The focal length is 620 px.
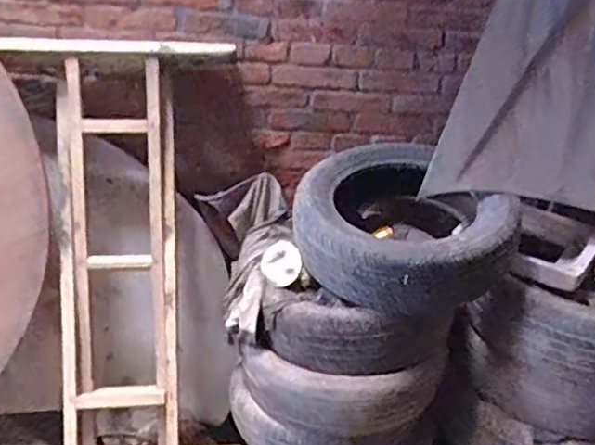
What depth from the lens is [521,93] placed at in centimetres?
132.2

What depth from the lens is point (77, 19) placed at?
1368 millimetres

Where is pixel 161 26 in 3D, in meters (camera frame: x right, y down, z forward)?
(-0.306, -0.443, 1.408)

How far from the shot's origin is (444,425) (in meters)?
1.680

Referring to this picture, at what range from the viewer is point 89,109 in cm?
145.2

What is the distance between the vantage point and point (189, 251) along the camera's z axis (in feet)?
5.512

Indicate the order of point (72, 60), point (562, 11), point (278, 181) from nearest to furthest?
1. point (562, 11)
2. point (72, 60)
3. point (278, 181)

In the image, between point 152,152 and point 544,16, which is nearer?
point 544,16

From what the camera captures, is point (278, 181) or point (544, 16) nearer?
point (544, 16)

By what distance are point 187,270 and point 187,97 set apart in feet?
1.577

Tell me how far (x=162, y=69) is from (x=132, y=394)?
0.830 metres

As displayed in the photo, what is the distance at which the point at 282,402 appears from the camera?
155.2 centimetres

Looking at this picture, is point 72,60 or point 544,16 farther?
point 72,60

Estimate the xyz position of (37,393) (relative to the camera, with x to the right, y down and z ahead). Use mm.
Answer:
(-714, 471, 1699)

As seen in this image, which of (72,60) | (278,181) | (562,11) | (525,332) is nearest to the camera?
(562,11)

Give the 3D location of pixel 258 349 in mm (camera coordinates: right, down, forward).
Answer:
(-99, 323, 1574)

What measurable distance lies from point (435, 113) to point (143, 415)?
1183 millimetres

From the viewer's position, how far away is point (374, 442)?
5.511ft

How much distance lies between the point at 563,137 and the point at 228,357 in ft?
3.517

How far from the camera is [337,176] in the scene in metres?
1.566

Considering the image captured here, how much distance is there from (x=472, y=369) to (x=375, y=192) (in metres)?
0.545

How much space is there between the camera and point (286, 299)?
4.977ft

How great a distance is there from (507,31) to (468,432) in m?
1.045
